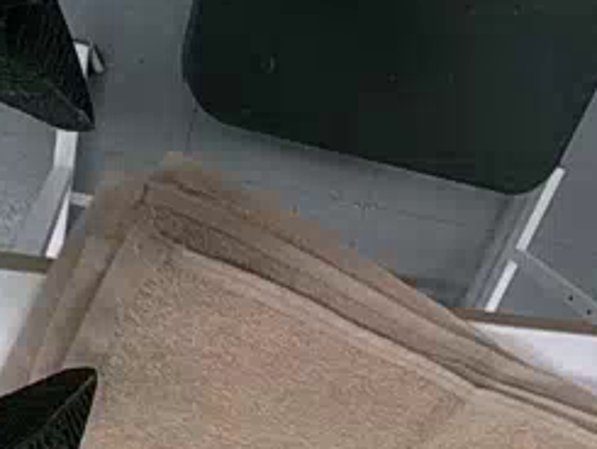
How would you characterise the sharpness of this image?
Somewhat soft and blurry.
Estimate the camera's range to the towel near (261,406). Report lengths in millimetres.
255 millimeters.
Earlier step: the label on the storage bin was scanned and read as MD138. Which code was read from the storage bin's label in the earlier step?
The code read from the label was MD138.
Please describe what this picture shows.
A folded brown cloth lies in the foreground, with a dark, round-cornered panel and pale supports beyond it above a grey floor, and dark gripper tips appear at the left edge.
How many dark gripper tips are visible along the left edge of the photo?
Two.
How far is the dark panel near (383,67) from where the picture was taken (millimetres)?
710 millimeters.
